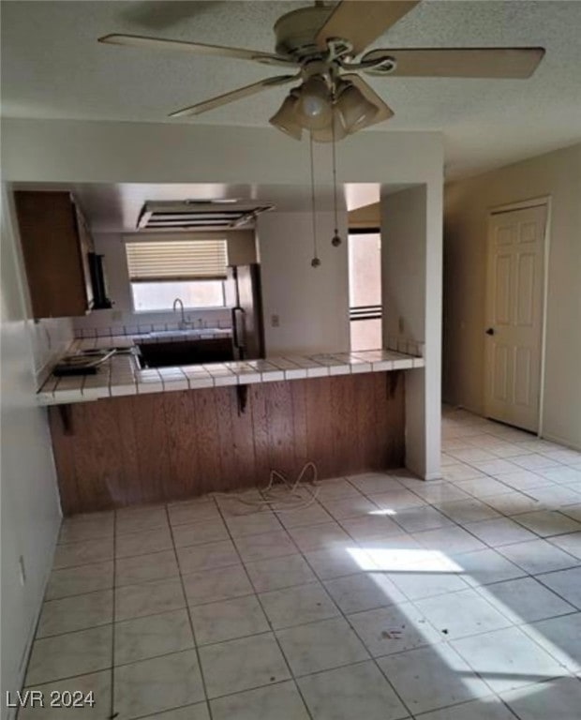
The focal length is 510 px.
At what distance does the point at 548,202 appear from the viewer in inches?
166

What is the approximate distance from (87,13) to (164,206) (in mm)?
2321

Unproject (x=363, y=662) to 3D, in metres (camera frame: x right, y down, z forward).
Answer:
(0.28, 1.18, 2.00)

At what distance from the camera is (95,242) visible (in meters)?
5.81

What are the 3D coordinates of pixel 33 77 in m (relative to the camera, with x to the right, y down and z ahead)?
(-1.07, -1.18, 2.14)

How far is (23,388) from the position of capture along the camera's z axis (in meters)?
2.61

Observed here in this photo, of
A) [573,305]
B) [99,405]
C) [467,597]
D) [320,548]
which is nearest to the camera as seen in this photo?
[467,597]

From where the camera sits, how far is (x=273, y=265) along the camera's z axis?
4.93 m

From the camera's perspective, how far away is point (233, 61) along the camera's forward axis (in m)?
2.09

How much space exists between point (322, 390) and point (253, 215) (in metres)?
1.95

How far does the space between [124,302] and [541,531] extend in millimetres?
4901

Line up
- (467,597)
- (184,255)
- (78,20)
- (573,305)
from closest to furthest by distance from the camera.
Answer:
(78,20) → (467,597) → (573,305) → (184,255)

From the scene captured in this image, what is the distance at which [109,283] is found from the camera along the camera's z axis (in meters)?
5.91

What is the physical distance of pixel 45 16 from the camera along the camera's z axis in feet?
5.48

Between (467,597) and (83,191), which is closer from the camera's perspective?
(467,597)

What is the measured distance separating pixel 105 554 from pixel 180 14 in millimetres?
2642

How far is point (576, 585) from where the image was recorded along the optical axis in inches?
95.4

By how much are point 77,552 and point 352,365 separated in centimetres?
204

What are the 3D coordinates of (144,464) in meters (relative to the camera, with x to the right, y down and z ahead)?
(-1.00, 0.71, 3.51)

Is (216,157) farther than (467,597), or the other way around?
(216,157)

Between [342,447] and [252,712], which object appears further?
[342,447]

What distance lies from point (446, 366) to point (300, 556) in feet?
12.0

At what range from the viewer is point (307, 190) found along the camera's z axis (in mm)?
3516
